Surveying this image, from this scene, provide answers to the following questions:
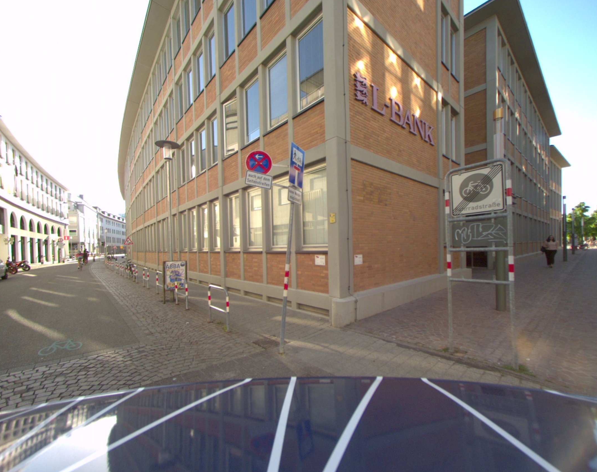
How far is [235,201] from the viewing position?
8.59m

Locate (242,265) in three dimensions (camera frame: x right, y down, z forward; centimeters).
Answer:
(-177, 92, 789)

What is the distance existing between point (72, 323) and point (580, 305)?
12471mm

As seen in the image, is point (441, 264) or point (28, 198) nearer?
point (441, 264)

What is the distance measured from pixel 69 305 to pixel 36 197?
47.7m

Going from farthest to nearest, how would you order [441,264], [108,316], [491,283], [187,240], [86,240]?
[86,240]
[187,240]
[491,283]
[441,264]
[108,316]

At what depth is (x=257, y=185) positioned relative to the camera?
3875 mm

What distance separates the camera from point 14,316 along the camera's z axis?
643 centimetres

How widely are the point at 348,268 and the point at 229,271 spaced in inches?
190

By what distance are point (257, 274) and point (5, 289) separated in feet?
43.5

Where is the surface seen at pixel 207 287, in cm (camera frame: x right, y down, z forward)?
(-368, 210, 1012)

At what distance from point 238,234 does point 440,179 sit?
6.95 metres

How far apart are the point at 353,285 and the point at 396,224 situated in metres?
2.34

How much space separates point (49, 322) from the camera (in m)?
5.79

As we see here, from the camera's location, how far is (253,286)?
7429 mm

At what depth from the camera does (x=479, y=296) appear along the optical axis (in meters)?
7.53

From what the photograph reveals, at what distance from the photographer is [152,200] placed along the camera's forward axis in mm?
18077

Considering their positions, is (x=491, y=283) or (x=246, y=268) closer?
(x=246, y=268)

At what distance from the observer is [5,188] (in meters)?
28.1

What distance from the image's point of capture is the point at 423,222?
7.88m

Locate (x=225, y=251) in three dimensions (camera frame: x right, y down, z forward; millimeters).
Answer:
(-2564, 559, 8866)

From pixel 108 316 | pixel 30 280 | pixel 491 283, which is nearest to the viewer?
pixel 108 316

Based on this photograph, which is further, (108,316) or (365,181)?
(108,316)
